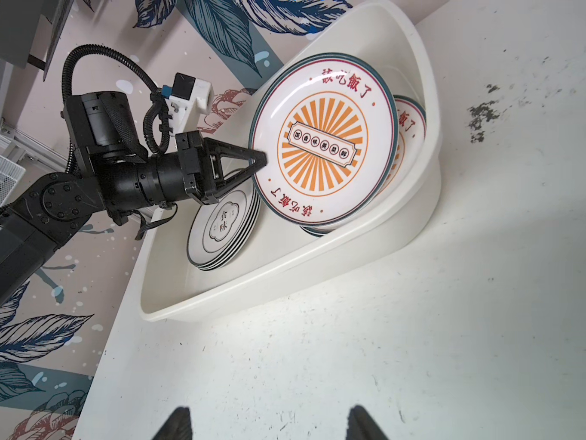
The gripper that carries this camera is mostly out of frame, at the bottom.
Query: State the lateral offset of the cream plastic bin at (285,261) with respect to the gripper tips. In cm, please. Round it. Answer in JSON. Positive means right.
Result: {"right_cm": 2}
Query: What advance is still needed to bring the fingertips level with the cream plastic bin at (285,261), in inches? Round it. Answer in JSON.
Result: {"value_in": 7}
